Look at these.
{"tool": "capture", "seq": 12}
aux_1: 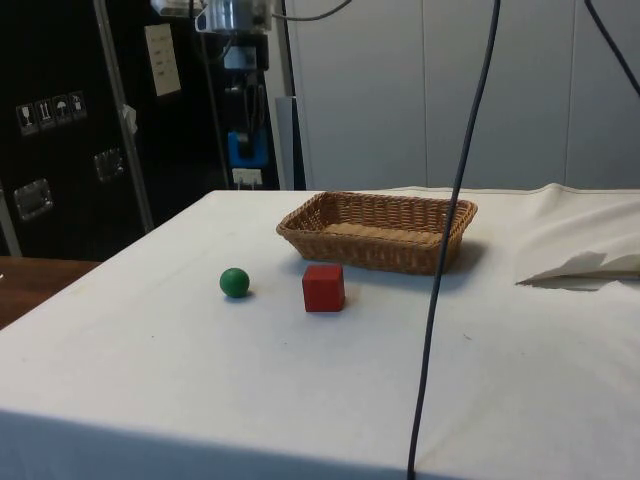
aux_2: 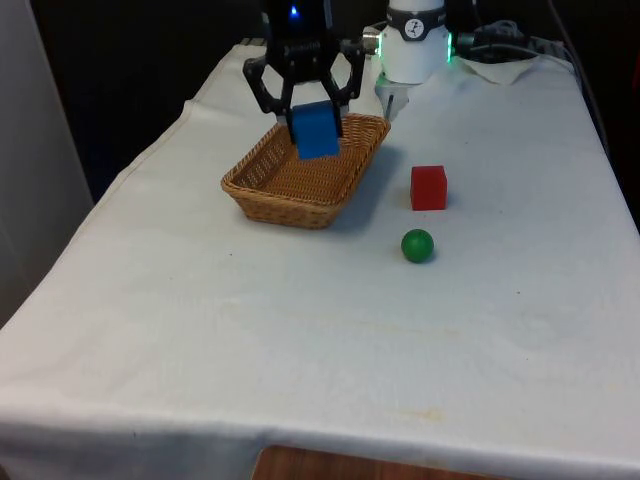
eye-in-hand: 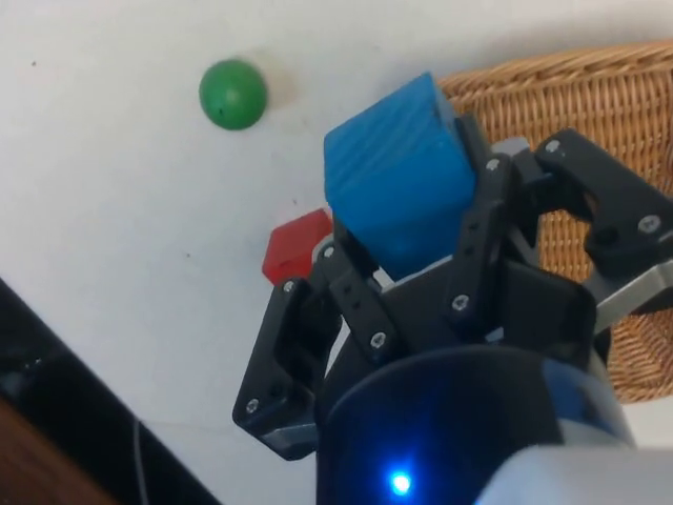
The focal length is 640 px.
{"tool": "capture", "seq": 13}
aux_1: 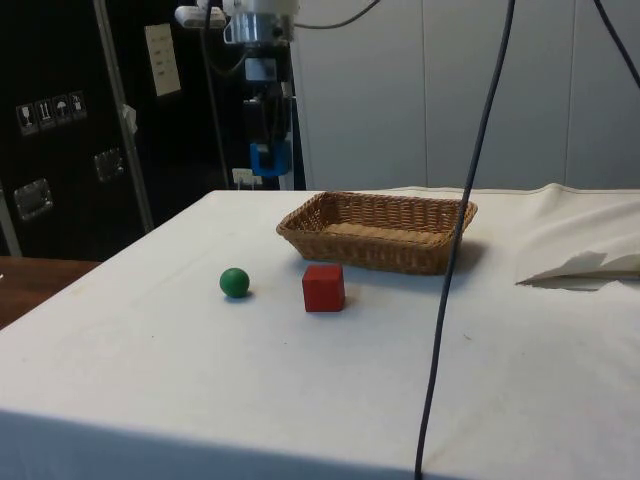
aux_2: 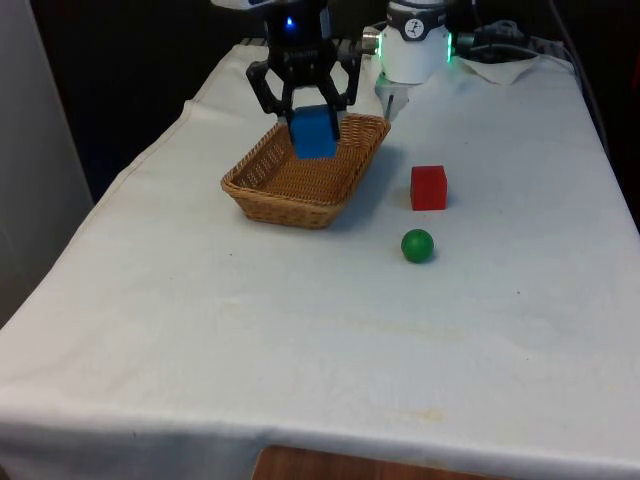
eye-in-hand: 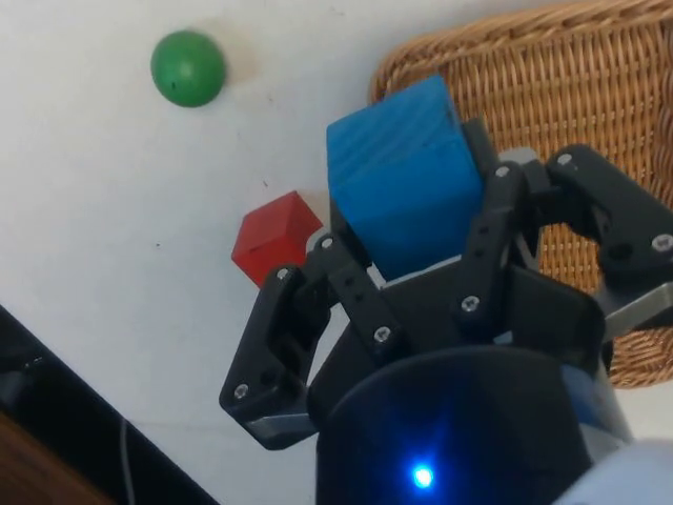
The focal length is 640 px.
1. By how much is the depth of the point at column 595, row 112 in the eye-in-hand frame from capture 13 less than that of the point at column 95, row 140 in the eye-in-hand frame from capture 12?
9.2cm
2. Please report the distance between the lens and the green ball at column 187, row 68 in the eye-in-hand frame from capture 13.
36.9cm
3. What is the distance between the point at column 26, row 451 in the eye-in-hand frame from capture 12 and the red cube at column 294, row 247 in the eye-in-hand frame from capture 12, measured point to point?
59.2cm
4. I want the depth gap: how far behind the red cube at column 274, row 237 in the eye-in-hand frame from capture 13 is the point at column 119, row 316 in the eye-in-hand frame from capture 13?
14.5cm
